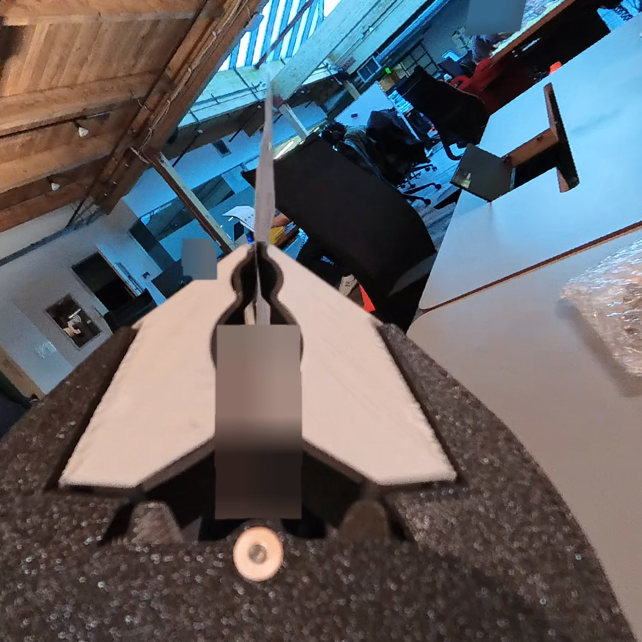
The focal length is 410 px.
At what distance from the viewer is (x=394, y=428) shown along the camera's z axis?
0.076 metres

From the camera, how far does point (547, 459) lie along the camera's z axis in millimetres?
248

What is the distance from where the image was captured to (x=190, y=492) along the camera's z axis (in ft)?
0.228

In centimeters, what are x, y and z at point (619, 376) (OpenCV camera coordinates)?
(16.2, 2.9, 26.4)

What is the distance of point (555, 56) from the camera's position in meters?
2.732

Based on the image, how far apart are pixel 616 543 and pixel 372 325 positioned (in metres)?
0.170

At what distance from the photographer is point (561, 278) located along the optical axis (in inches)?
14.84

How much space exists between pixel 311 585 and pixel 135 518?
26 millimetres

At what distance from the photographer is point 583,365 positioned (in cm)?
28.7

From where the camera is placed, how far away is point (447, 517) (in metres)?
0.065

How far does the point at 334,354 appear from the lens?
89 millimetres

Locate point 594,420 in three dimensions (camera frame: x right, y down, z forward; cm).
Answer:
(14.1, 5.1, 25.0)

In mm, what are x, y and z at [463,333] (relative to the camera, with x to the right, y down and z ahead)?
(122, 9, 402)

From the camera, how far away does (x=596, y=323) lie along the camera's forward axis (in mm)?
293

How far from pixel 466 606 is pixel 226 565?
2.8 centimetres
